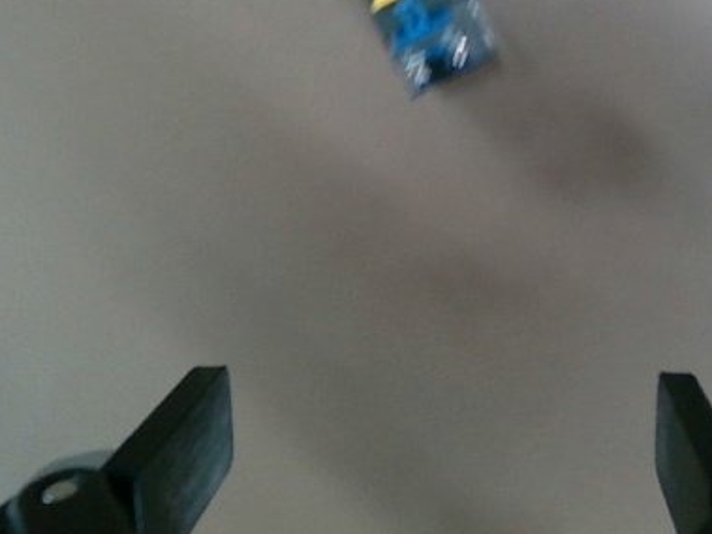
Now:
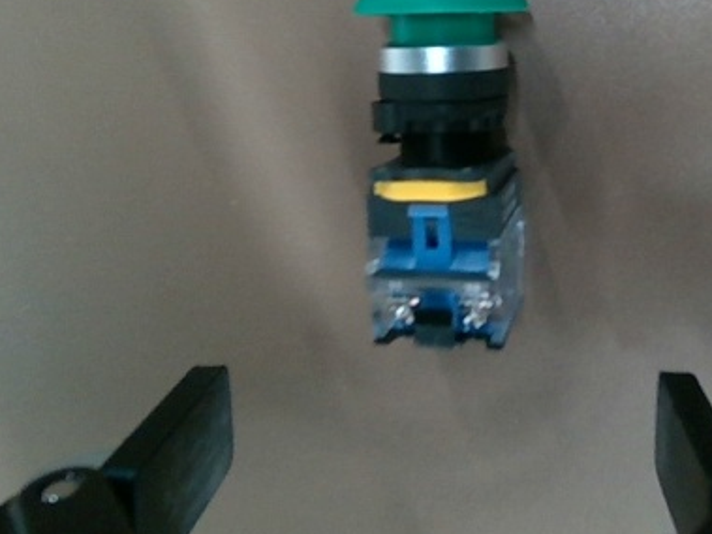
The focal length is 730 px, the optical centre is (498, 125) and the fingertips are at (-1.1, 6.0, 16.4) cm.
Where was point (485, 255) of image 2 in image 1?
[449, 14]
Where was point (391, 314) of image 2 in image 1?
[416, 75]
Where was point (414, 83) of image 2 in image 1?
out of view
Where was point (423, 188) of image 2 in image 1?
out of view
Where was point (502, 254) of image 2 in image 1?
[462, 19]
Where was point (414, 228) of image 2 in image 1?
[403, 19]
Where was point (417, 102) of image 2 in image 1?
out of view
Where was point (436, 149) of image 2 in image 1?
out of view
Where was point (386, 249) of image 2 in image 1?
[395, 38]
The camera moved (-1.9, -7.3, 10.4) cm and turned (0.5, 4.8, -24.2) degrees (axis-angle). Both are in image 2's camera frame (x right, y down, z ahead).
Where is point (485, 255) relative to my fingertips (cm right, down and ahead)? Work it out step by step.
Same point in image 1: (449, 14)
Lens distortion: small
Without the rotation = (449, 14) rotated by (-0.5, -4.8, 24.2) degrees = (438, -3)
Disparity in y = -3 - 255 = -258 px
Pixels from centre = -3 - 125 = -128 px
Depth = (focal length * move down - pixels from centre * move ahead) / disparity = (730 * (-7.3) - (-128) * 10.4) / (-258) = (-5329 - (-1331.2)) / (-258) = -3997.8 / (-258) = 15.5 cm
Right of the camera = (x - centre x) * depth / focal length = (485 - 498) * 15.5 / 730 = -0.3 cm
Down from the camera = (y - centre y) * depth / focal length = (255 - 125) * 15.5 / 730 = 2.8 cm
From the fingertips = (right, down, depth) - fingertips = (-0.3, 2.8, 15.5) - (-1.1, 6.0, 16.4) = (0.8, -3.2, -0.9) cm
Between the fingers? no
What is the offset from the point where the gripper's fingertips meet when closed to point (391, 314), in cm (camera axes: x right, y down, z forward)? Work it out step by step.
Same point in image 1: (416, 75)
Lens distortion: small
Without the rotation = (416, 75) rotated by (-0.5, -4.8, 24.2) degrees = (382, 38)
Disparity in y = 38 - 314 = -276 px
Pixels from centre = 38 - 125 = -87 px
Depth = (focal length * move down - pixels from centre * move ahead) / disparity = (730 * (-7.3) - (-87) * 10.4) / (-276) = (-5329 - (-904.8)) / (-276) = -4424.2 / (-276) = 16.0 cm
Right of the camera = (x - centre x) * depth / focal length = (391 - 498) * 16.0 / 730 = -2.3 cm
Down from the camera = (y - centre y) * depth / focal length = (314 - 125) * 16.0 / 730 = 4.1 cm
From the fingertips = (right, down, depth) - fingertips = (-2.3, 4.1, 16.0) - (-1.1, 6.0, 16.4) = (-1.2, -1.9, -0.4) cm
Between the fingers? no
